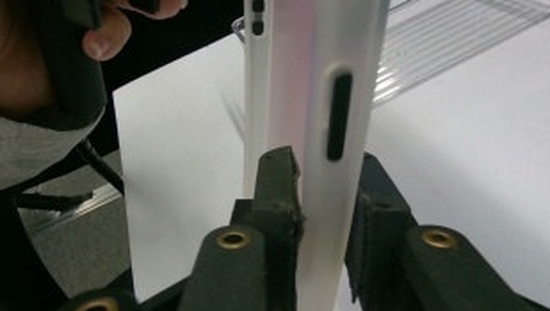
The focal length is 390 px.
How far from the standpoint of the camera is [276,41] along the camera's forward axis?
133 millimetres

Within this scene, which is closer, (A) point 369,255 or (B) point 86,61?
(A) point 369,255

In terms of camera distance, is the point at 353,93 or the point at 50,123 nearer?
the point at 353,93

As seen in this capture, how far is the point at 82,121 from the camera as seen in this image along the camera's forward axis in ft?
0.661

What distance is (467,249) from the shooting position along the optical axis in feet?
0.224

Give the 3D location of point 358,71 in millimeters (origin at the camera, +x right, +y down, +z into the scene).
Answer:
(14, -14, 64)

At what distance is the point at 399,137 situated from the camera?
0.904ft

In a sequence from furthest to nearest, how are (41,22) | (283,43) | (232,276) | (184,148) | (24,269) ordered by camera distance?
(24,269) → (184,148) → (41,22) → (283,43) → (232,276)

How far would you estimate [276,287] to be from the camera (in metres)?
0.078

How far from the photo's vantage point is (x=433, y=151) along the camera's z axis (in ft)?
0.842

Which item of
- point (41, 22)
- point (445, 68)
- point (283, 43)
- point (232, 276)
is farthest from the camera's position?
point (445, 68)

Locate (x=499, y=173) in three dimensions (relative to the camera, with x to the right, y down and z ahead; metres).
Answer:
(0.135, 0.011, 0.230)

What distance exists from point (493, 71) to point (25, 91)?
1.010ft

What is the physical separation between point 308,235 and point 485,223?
17.0 centimetres

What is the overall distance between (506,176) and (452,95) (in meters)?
0.086

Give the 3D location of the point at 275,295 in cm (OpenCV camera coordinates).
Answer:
(0.0, 2.9, 7.8)

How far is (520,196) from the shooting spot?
8.45 inches

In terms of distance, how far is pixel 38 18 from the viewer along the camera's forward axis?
16.8cm

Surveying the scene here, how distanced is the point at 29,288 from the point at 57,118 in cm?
31.3

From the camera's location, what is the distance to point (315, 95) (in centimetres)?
6.6

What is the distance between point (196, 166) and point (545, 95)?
26.4 cm

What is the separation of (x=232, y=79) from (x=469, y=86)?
0.225 metres

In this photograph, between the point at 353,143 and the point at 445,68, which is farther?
the point at 445,68
